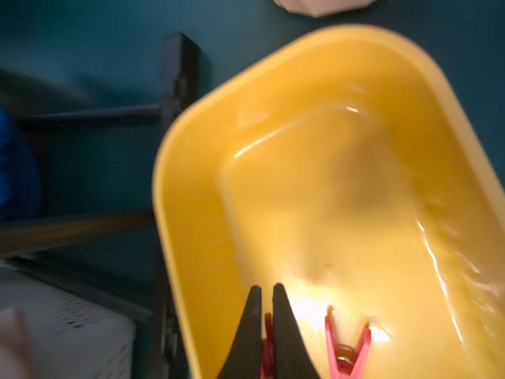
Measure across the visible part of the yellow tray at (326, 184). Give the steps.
Actual size ≈ 18.1 cm
Opposite edges: (357, 25), (359, 334)
Size in the image = sqrt((359 - 357)^2 + (334 - 25)^2) = 309 px
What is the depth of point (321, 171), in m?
0.163
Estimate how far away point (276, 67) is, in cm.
11.8
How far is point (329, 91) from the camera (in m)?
0.147
